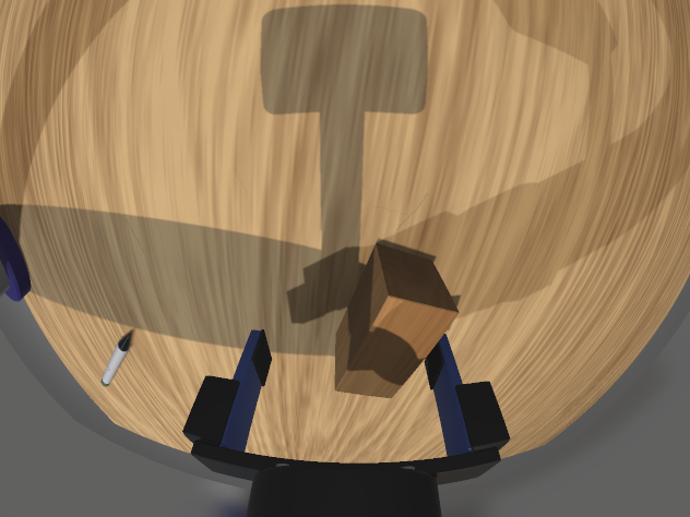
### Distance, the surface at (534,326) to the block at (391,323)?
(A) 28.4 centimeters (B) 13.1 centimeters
B

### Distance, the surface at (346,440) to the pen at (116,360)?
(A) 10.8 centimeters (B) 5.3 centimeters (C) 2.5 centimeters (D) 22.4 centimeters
D

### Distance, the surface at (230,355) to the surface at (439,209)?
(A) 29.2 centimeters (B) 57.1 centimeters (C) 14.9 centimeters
C

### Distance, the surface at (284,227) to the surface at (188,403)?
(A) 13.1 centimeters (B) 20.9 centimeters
B

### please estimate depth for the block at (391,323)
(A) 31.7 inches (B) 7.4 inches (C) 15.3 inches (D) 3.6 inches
D

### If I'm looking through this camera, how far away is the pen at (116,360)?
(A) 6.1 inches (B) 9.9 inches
A

